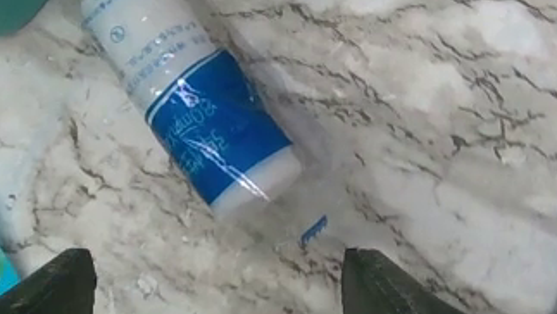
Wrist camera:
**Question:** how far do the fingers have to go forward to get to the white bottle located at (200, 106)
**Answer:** approx. 0.055 meters

